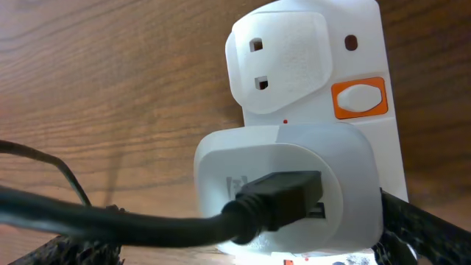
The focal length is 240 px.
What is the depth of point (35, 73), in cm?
24.5
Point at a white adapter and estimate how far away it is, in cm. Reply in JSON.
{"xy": [306, 58], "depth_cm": 10.4}
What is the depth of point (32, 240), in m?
0.260
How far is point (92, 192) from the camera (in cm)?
21.4
